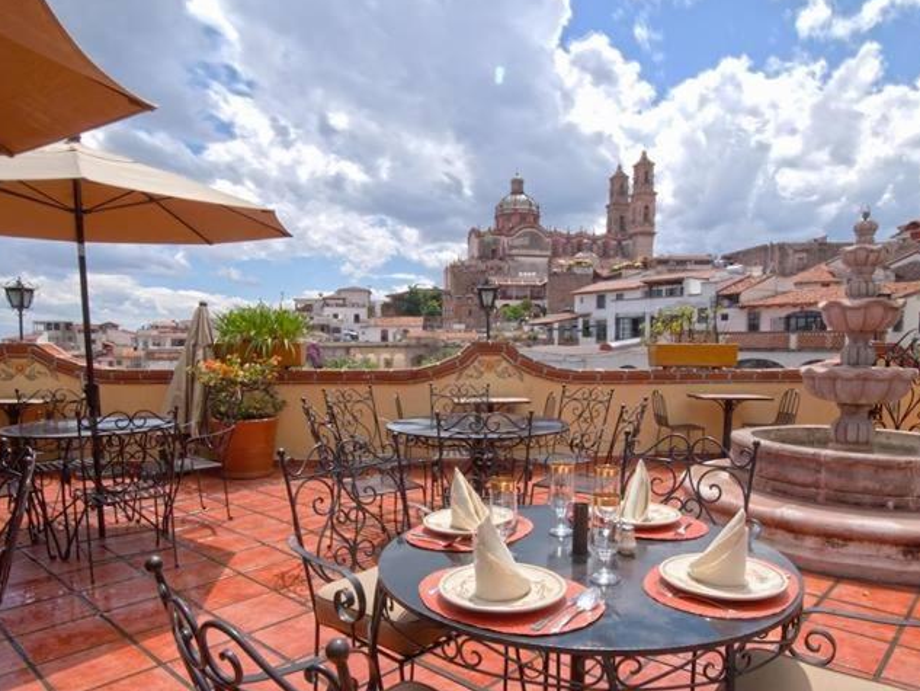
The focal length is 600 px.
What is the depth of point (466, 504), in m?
1.914
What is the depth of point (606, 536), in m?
1.694
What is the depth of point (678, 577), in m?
1.478
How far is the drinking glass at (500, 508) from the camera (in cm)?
185.1
